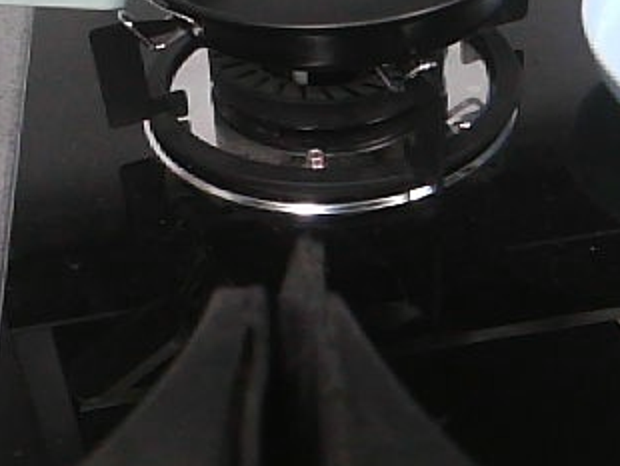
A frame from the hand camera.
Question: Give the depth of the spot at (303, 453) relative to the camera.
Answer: 9.6 centimeters.

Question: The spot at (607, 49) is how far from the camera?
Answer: 45.6 centimeters.

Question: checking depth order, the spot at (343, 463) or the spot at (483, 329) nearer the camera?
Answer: The spot at (343, 463).

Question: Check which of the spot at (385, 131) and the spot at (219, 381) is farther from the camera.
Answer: The spot at (385, 131).

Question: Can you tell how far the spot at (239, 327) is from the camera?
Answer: 10.7 centimeters.

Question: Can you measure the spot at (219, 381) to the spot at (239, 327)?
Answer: 1.4 centimeters.

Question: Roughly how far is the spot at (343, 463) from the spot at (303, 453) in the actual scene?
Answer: 1.6 centimeters.

